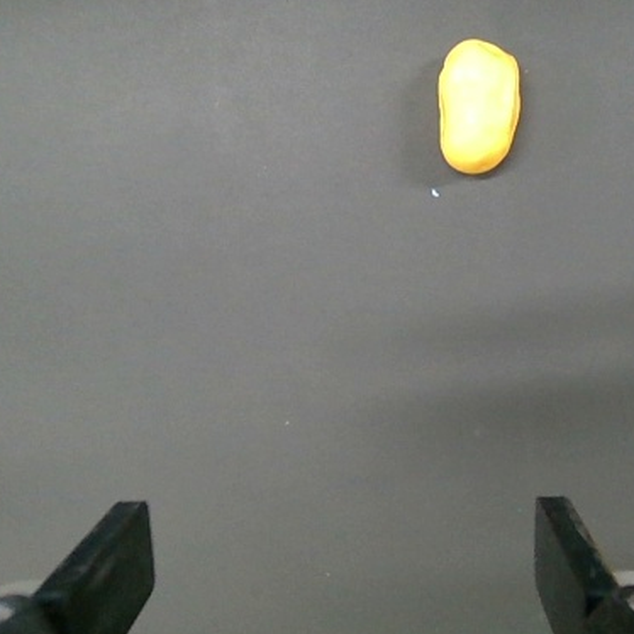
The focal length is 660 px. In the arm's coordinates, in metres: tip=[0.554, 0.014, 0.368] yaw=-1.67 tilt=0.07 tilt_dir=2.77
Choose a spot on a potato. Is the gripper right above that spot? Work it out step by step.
Potato: pixel (482, 105)
Where the gripper would land: (382, 302)
Error right in the image: about 0.074 m
Error up in the image: about 0.146 m
Image right, in the arm's axes = (cos(yaw), sin(yaw)) = (cos(-1.67), sin(-1.67)) = (-0.099, -0.995)
Image up, in the arm's axes = (-sin(yaw), cos(yaw)) = (0.995, -0.099)
Move = error right * image right + error up * image up = 0.074 * (-0.099, -0.995) + 0.146 * (0.995, -0.099) = (0.138, -0.088) m
Target = tip + move = (0.554, 0.014) + (0.138, -0.088) = (0.692, -0.074) m
Distance to move = sqrt(0.138^2 + (-0.088)^2) = 0.164 m
Lined up (within 0.02 m)? 0.164 >= 0.02, so no
